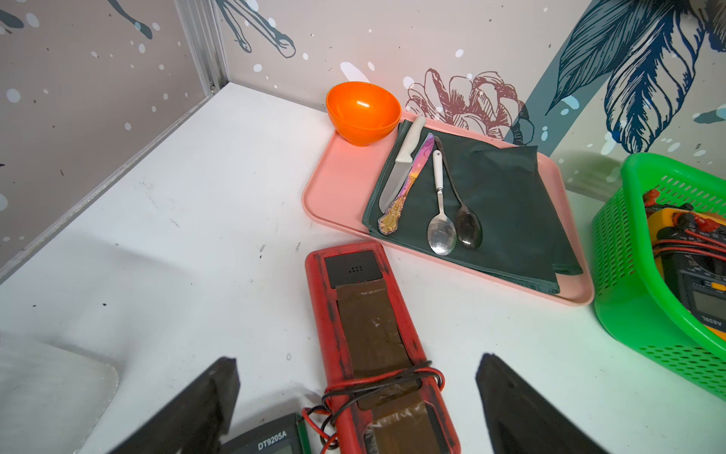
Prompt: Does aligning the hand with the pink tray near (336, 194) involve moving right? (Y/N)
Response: N

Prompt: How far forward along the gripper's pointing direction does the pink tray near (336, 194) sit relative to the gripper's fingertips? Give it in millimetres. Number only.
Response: 264

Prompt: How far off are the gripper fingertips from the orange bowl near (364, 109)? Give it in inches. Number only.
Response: 15.0

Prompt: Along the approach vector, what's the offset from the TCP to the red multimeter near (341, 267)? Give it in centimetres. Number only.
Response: 14.3

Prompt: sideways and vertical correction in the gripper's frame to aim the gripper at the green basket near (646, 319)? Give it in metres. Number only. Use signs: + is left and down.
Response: -0.288, 0.108

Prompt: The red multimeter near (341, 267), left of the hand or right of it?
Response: left

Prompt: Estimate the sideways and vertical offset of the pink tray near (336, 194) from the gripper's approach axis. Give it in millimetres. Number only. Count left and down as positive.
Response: 30, 38

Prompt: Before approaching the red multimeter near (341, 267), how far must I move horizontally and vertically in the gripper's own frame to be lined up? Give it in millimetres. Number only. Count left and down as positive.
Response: 17, 62

